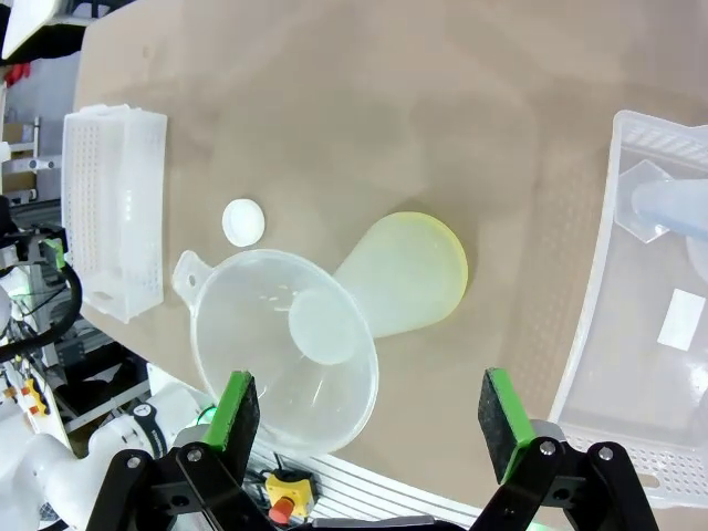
depth of pixel (x=516, y=483) -> 0.079 m.
What's the as-the-crow-flies distance from pixel (x=58, y=483) to the funnel at pixel (x=277, y=332)? -> 0.591 m.
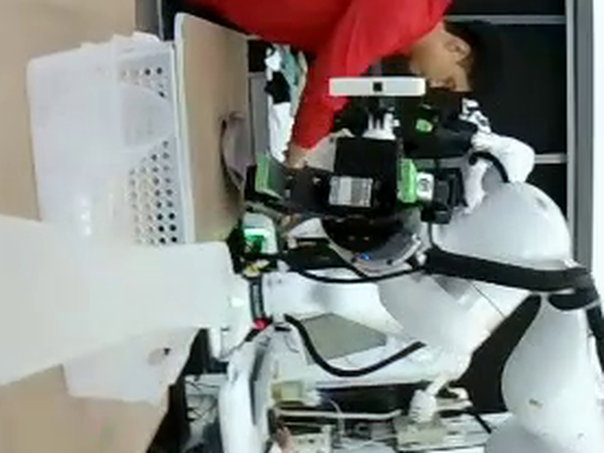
depth of pixel (x=367, y=216) -> 0.565 m.
What's the as-the-crow-flies distance from pixel (x=232, y=125) to the flask at pixel (x=70, y=295)? -> 1.988 m.
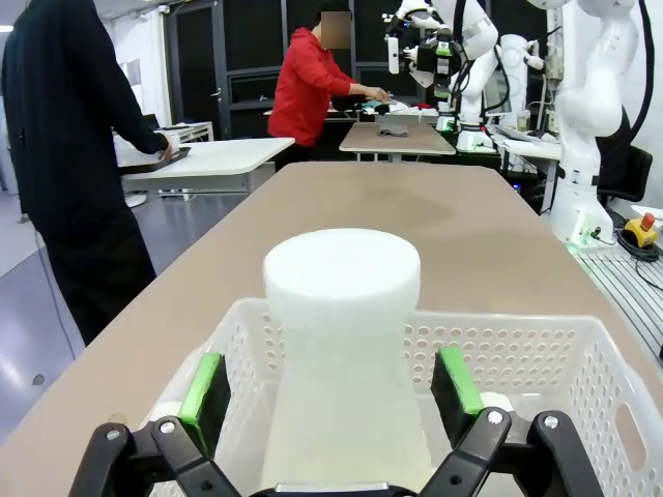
depth of the flask at pixel (x=342, y=352) -> 0.109 m.
What's the as-the-crow-flies distance from the flask at pixel (x=342, y=352) to the basket at pixel (x=539, y=358)? -> 0.222 m.
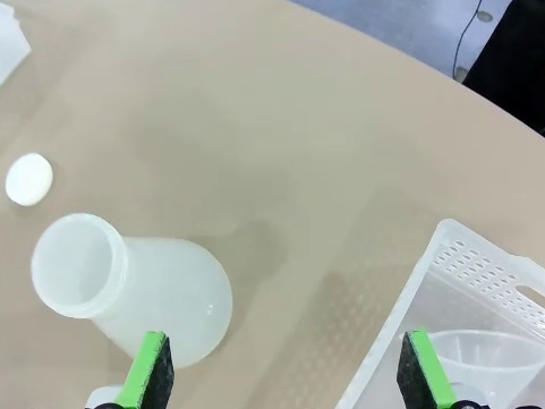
depth of pixel (x=1, y=262) -> 0.346 m.
What's the as-the-crow-flies distance from the tray at pixel (x=500, y=262) to the funnel at pixel (x=488, y=361)? -> 0.102 m.
